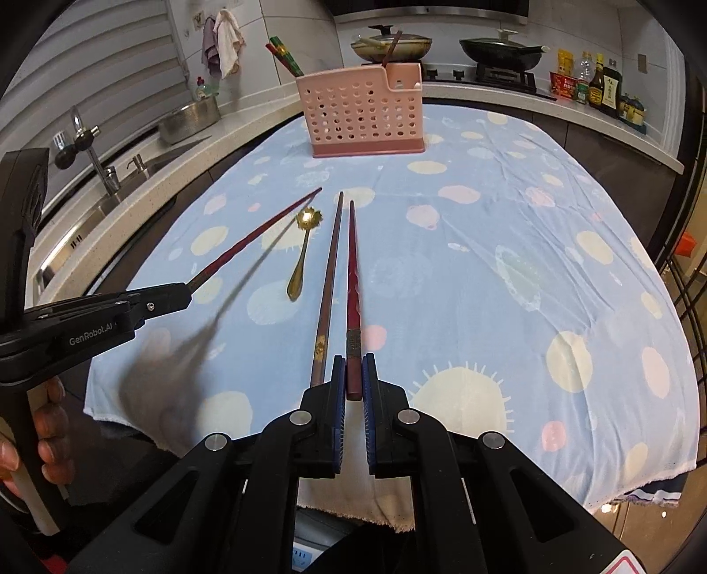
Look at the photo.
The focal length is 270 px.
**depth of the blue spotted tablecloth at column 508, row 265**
Looks like 20.6 cm.

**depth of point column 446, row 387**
Looks like 15.2 cm.

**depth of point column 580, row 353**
Looks like 14.4 cm.

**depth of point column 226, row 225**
Looks like 31.4 cm.

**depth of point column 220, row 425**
Looks like 15.3 cm.

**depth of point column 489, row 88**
Looks like 55.7 cm.

